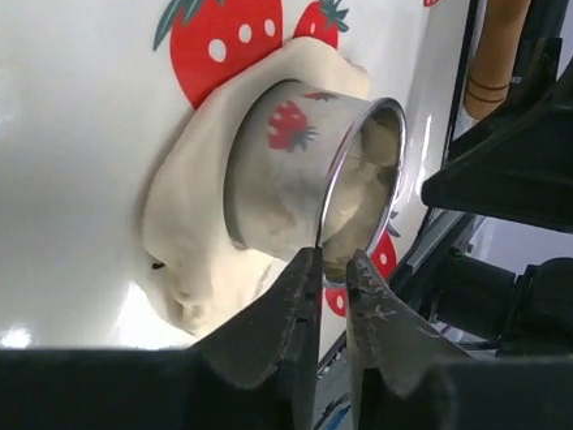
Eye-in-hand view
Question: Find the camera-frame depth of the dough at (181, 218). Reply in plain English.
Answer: From the viewpoint of this photo, the dough at (181, 218) is 0.144 meters away.

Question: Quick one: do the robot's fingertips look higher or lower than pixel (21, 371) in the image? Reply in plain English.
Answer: The robot's fingertips are higher in the image.

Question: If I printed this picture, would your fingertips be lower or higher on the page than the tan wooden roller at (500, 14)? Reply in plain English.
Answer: In the picture, the fingertips appear lower than the tan wooden roller at (500, 14).

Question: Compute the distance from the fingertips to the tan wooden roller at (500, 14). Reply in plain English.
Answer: Measured from the fingertips, the tan wooden roller at (500, 14) is 0.282 meters away.

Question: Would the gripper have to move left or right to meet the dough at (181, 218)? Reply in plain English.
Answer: In the photo, the dough at (181, 218) is found to the left of the gripper.

